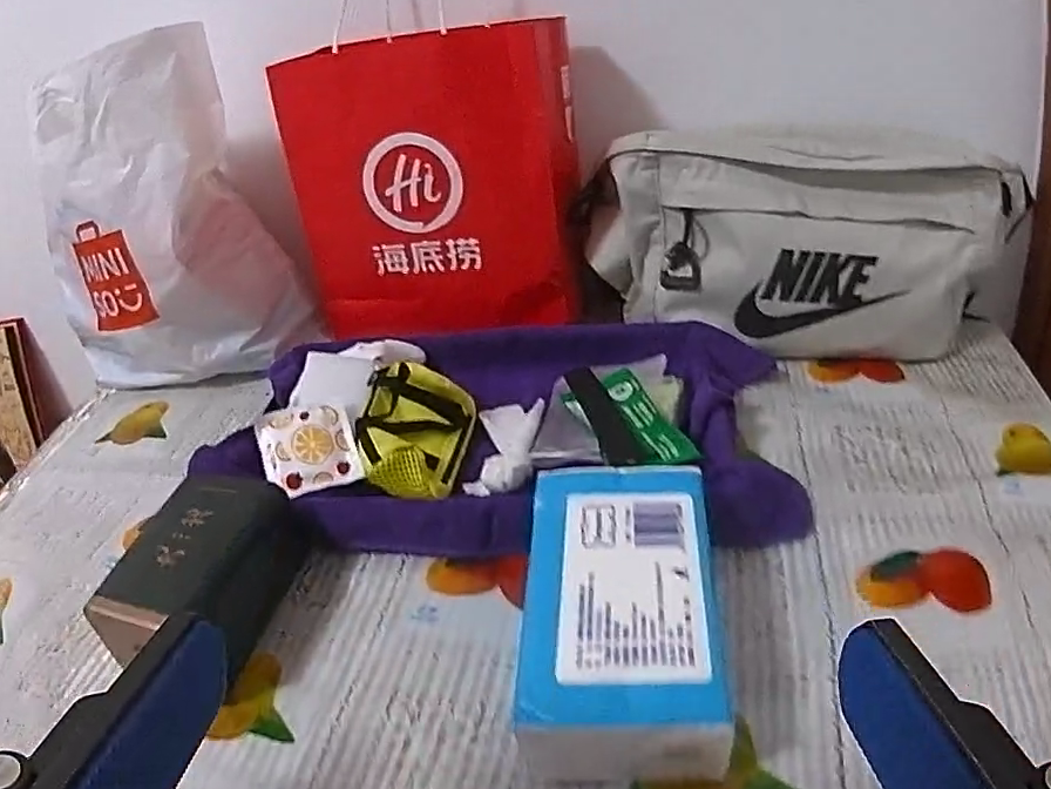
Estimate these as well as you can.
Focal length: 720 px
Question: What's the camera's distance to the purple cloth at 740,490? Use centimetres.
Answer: 39.8 centimetres

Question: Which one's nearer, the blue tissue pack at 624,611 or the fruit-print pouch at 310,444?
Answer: The blue tissue pack

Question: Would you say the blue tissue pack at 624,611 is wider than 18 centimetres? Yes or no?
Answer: No

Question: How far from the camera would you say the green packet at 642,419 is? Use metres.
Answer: 0.457 metres

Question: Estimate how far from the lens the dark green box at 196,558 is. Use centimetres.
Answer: 35.1 centimetres

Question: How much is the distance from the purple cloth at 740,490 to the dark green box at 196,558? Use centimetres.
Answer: 30.3 centimetres

